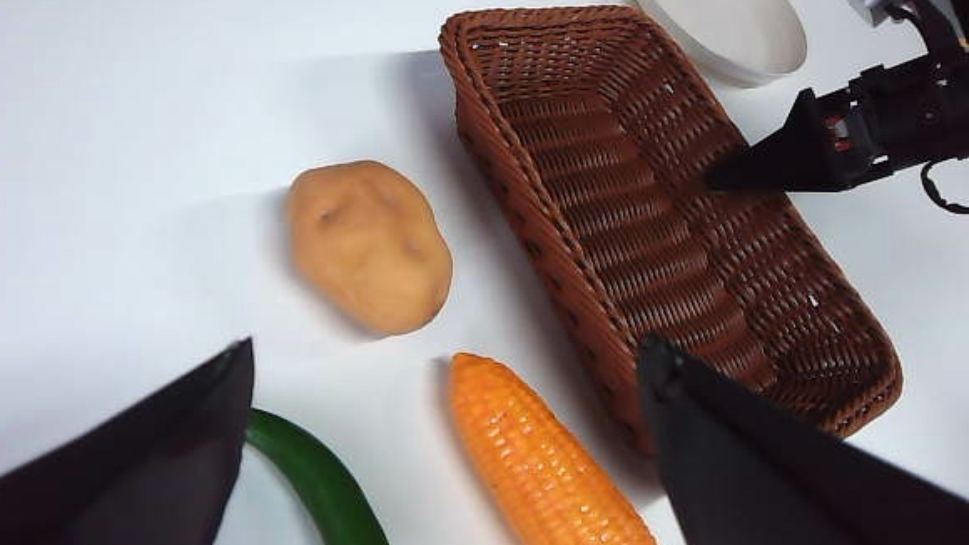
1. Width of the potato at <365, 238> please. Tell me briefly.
Maybe 8.9 cm.
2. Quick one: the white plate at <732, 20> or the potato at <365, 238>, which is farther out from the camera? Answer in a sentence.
The more distant is the white plate.
